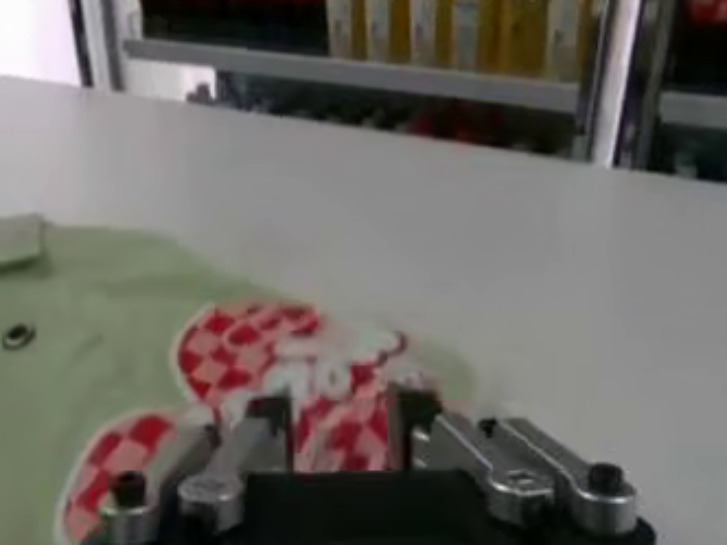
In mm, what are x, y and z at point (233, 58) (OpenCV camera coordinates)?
(-237, -387, 1287)

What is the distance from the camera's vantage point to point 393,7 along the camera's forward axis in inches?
44.80

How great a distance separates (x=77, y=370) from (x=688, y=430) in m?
0.27

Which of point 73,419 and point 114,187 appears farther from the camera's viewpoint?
point 114,187

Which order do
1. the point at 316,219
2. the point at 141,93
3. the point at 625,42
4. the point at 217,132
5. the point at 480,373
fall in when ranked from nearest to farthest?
the point at 480,373
the point at 316,219
the point at 217,132
the point at 625,42
the point at 141,93

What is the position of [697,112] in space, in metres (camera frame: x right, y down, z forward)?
(0.446, -0.215, 0.988)

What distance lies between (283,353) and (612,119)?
773 millimetres

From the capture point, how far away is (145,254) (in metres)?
0.42

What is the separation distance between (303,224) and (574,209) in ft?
0.60

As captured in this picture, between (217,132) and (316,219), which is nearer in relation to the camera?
(316,219)

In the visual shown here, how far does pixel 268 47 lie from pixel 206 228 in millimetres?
874

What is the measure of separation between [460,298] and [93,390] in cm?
19.7

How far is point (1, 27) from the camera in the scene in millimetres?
2476

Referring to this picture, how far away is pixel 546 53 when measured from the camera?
106.6 centimetres

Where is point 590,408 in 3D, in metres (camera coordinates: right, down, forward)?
(0.099, 0.059, 0.325)

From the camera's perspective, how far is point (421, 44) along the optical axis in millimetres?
1139

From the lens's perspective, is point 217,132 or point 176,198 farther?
point 217,132

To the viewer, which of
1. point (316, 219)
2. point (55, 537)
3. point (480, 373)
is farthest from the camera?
point (316, 219)

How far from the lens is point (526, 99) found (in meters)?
1.08

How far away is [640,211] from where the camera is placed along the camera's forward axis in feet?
1.62

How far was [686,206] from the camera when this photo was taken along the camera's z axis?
19.68 inches

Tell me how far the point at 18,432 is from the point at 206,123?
432 millimetres

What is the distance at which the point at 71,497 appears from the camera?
25.9cm
